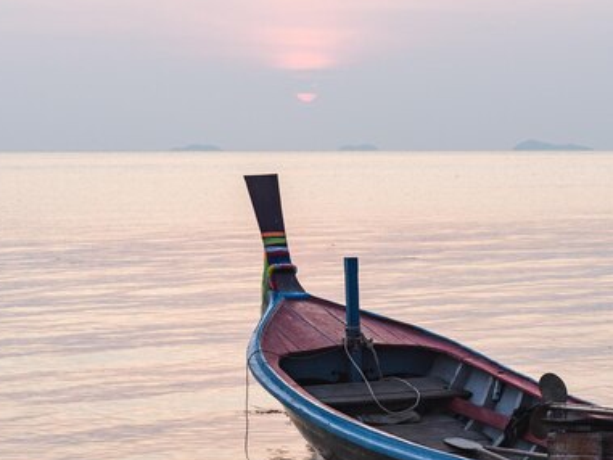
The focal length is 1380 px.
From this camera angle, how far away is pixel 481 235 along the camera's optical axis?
6017 cm

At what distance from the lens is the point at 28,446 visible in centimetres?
1890

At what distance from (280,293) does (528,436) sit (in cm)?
552

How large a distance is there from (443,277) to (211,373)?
17.2 metres

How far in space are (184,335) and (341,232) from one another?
36649 mm

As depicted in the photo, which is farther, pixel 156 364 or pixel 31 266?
pixel 31 266

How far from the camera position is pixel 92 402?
21930mm

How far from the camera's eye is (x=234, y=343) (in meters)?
28.3

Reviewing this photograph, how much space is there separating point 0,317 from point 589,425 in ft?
70.7

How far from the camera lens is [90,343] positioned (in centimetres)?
2808

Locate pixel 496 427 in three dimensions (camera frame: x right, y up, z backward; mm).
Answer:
(2287, -2374, -16549)

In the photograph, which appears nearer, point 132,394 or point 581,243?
point 132,394

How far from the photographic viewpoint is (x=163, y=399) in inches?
870

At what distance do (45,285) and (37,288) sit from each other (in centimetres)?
97

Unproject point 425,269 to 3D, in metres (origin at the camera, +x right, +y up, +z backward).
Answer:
(3.78, -1.25, -43.75)

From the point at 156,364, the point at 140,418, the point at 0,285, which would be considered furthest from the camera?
the point at 0,285

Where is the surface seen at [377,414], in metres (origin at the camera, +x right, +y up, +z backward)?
(0.88, -2.29, -17.12)

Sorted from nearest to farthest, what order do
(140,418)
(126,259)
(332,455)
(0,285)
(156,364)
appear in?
(332,455) → (140,418) → (156,364) → (0,285) → (126,259)

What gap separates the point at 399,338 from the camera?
18778 millimetres

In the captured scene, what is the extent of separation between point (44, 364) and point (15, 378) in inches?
57.5

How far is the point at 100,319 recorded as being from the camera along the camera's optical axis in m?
32.0

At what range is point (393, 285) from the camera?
3888cm
